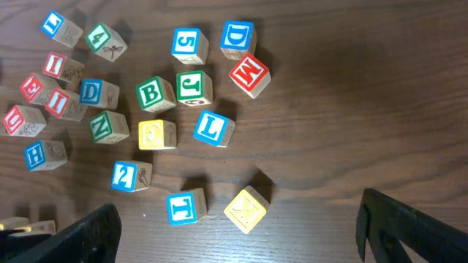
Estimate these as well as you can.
TCP lateral offset to the green-lettered cube near <194, 80>	left: 0.04m
the yellow cube near <246, 210> forward distance from tips along the gripper's axis	0.10m
axial distance tip to the green-lettered cube near <194, 80>	0.17m
L/R of the yellow cube near <246, 210> w.r.t. gripper	right
